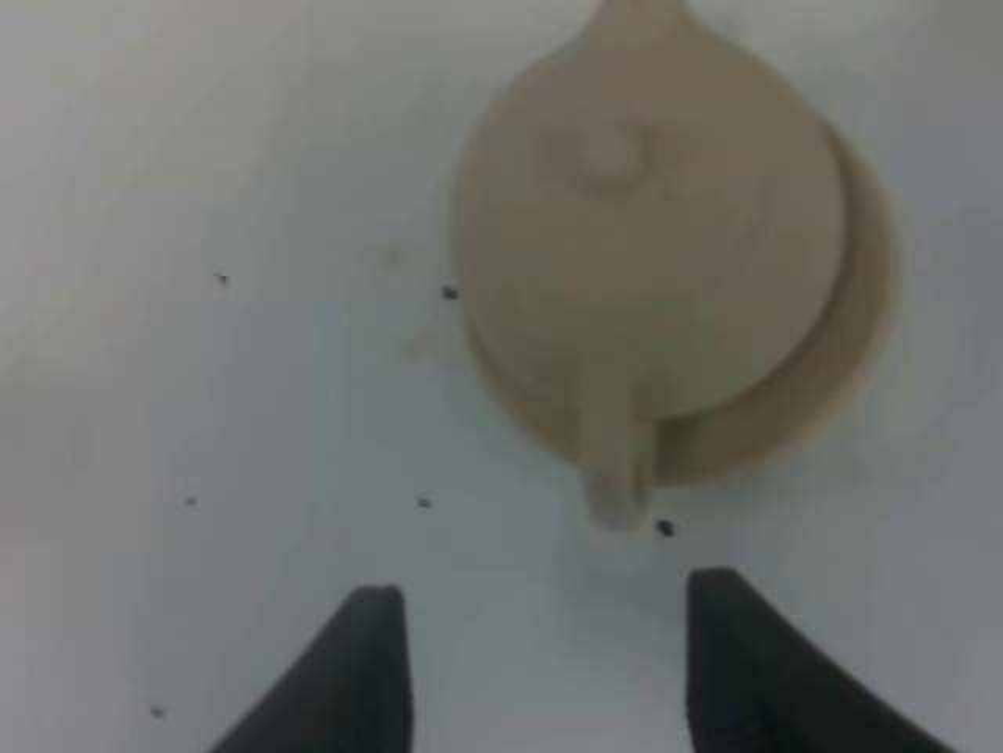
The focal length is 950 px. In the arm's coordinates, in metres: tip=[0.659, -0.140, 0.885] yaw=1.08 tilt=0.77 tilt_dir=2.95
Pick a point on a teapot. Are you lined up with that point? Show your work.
Teapot: at (651, 236)
Spot straight below the gripper: (641, 659)
Error right in the picture ≈ 0.014 m
Error up in the picture ≈ 0.084 m
Picture right, in the arm's axes = (cos(yaw), sin(yaw)) = (cos(1.08), sin(1.08)) = (0.471, 0.882)
Picture up, in the arm's axes = (-sin(yaw), cos(yaw)) = (-0.882, 0.471)
Move = error right × picture right + error up × picture up = 0.014 × (0.471, 0.882) + 0.084 × (-0.882, 0.471) = (-0.067, 0.052) m
New position = tip + move = (0.659, -0.140) + (-0.067, 0.052) = (0.592, -0.088) m
Length of the move = √((-0.067)² + 0.052²) = 0.085 m
Lined up (within 0.02 m)? 0.085 ≥ 0.02, so no
